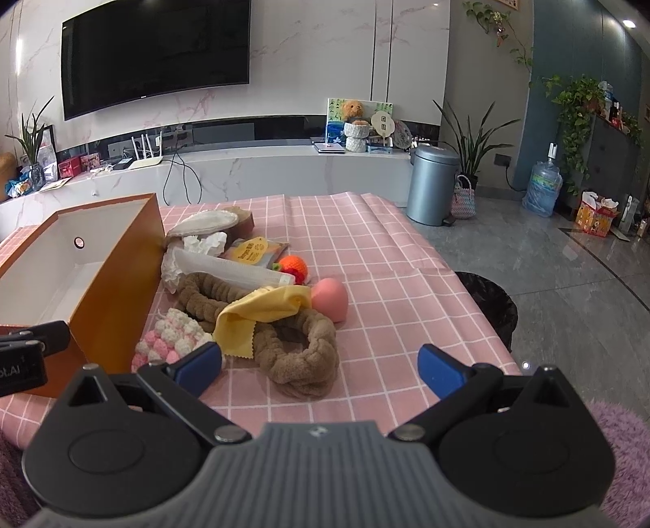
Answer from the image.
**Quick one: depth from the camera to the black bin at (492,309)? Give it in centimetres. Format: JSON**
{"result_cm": 71.9}

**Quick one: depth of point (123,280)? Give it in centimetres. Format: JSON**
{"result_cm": 29.8}

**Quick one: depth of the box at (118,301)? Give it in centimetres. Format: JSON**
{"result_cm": 28.1}

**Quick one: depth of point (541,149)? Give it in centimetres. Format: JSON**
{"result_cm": 187.0}

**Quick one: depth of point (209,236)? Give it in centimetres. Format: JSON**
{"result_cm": 42.3}

